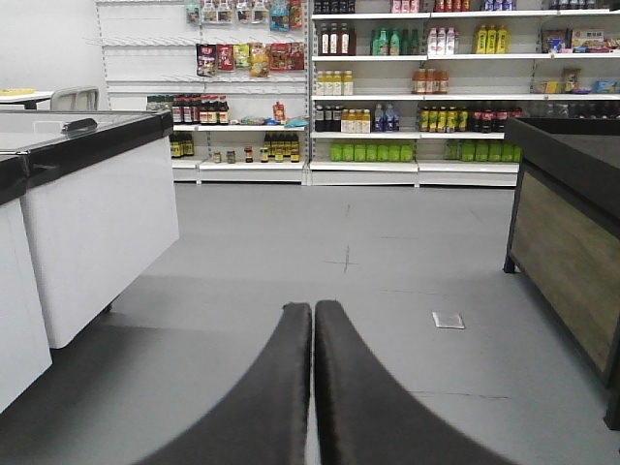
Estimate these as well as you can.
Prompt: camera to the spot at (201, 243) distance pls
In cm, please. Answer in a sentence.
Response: The estimated depth of the spot at (201, 243) from the camera is 277.1 cm.

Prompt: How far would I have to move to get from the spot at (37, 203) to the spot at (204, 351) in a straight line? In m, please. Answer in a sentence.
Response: In the real scene, the spot at (37, 203) and the spot at (204, 351) are separated by 0.874 m, point to point.

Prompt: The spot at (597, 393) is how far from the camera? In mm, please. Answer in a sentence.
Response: The distance from the camera to the spot at (597, 393) is 1530 mm.

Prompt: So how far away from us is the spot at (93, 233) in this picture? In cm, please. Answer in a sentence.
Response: Looking through the camera, the spot at (93, 233) is about 135.1 cm away.

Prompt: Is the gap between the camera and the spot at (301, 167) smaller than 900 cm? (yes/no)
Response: Yes

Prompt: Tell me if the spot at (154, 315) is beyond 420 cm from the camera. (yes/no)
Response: No

